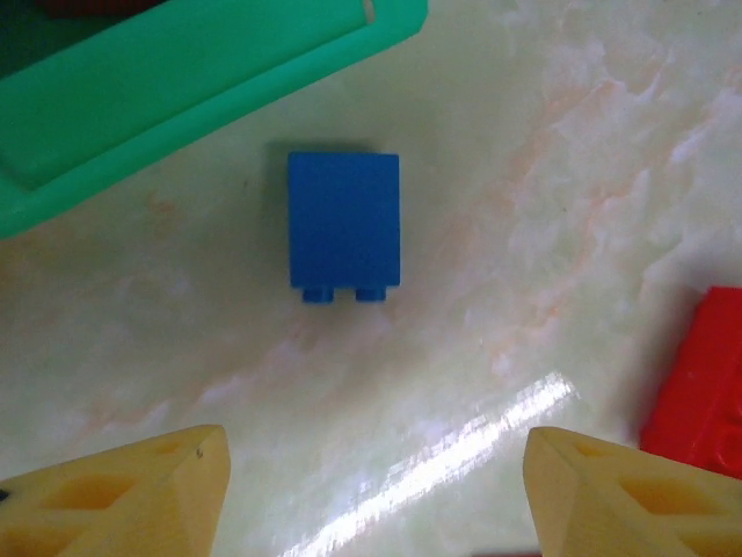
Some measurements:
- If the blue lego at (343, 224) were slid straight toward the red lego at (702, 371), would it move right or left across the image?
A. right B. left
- A
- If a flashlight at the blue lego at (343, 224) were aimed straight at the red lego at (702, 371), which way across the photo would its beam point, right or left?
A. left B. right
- B
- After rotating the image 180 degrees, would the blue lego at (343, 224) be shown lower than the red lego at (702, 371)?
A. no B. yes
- B
